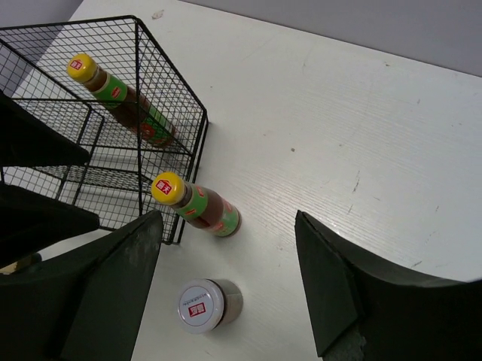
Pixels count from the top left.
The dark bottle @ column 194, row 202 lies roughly 7.2 in from the fingertips.
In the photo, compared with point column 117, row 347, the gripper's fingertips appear higher.
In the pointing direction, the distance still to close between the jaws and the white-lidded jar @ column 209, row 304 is 1.0 in.
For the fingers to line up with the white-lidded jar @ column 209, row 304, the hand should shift 1.2 in to the left.
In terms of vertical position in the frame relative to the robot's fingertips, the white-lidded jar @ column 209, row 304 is further down.
